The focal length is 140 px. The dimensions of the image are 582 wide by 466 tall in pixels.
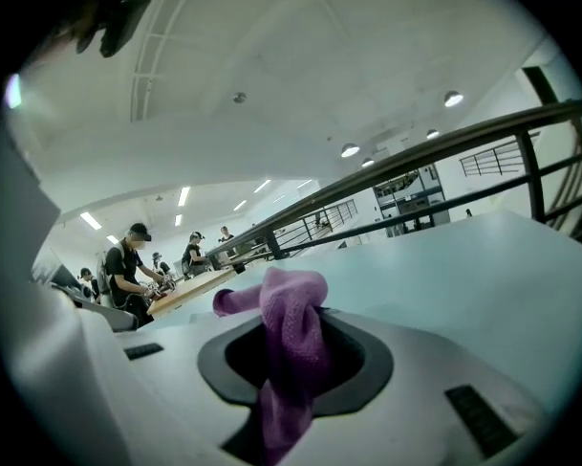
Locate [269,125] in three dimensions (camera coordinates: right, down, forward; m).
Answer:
(-0.519, -2.447, 2.859)

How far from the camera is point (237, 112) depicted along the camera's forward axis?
7.404 feet

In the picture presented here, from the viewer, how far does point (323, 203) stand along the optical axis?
655 mm

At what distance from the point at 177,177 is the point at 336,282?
107.62 inches

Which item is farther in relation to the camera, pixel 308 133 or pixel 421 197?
pixel 421 197

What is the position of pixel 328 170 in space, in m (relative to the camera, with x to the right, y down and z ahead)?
(1.335, -2.254, 4.895)

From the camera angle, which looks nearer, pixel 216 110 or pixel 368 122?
pixel 216 110

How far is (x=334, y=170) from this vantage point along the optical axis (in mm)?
5168

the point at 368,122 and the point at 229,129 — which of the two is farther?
the point at 368,122

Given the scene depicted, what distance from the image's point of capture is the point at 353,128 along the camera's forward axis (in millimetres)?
3544

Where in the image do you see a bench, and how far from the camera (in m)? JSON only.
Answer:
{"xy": [189, 292], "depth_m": 0.991}

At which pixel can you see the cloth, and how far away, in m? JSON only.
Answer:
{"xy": [291, 347], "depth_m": 0.072}

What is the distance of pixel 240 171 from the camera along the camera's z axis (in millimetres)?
2781

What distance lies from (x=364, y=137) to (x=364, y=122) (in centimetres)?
75.2

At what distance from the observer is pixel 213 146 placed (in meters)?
2.276

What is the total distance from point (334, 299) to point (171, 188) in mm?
2828

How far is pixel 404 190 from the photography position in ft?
17.452

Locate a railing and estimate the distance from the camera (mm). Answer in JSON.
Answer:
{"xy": [420, 174], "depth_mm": 4633}

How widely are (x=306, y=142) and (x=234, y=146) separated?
211.0 cm

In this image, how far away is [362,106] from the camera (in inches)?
109.35
